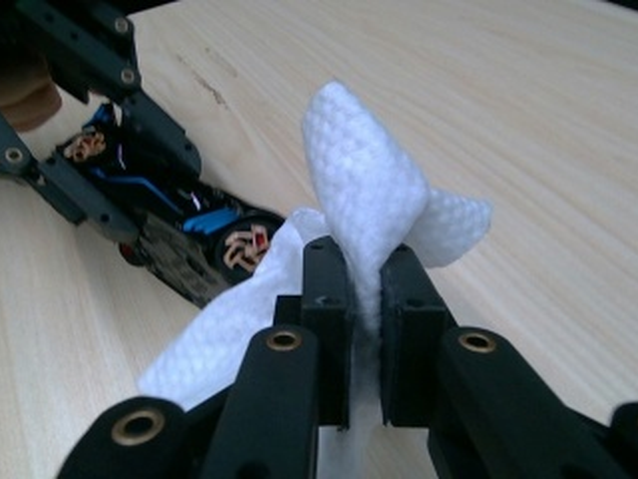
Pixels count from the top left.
Q: i need the depth for the spot at pixel <40, 94>
A: 79.5 cm
B: 157.5 cm
C: 20.2 cm
D: 40.1 cm
A: C
Q: Compute the depth of the spot at pixel <68, 306> in camera coordinates.
A: 19.6 cm
B: 9.6 cm
A: A
Q: Depth of the spot at pixel <427, 312> from the viewer?
A: 2.0 cm
B: 4.8 cm
C: 3.1 cm
D: 7.4 cm
A: D
Q: Can you see whether the spot at pixel <335, 402> or the spot at pixel <38, 366> is farther from the camera?
A: the spot at pixel <335, 402>
B: the spot at pixel <38, 366>
A: B
Q: How far away from the viewer does the spot at pixel <519, 134> sit?
A: 26.4 cm
B: 54.7 cm
A: A
Q: Estimate depth: the spot at pixel <589, 272>.
A: 19.6 cm
B: 41.7 cm
C: 88.5 cm
D: 187.9 cm
A: A
